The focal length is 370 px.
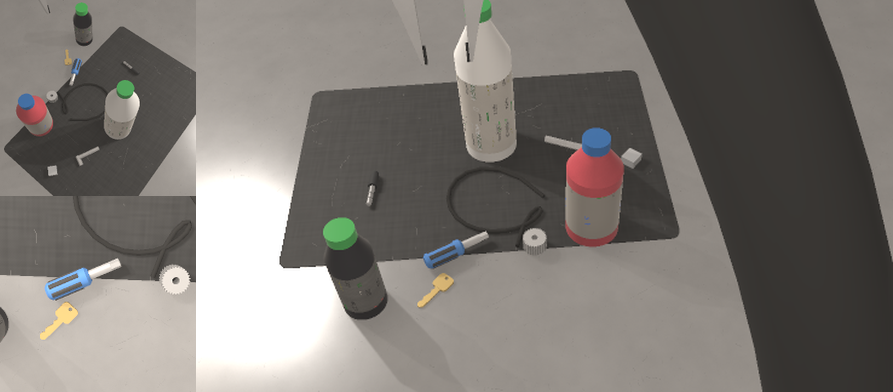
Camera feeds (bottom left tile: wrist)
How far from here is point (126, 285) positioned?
379 mm

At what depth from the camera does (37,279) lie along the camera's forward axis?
0.377 m

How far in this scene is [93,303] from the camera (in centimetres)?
38.2

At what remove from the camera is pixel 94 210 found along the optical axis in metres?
0.361

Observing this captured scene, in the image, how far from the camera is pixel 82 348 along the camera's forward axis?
15.48 inches
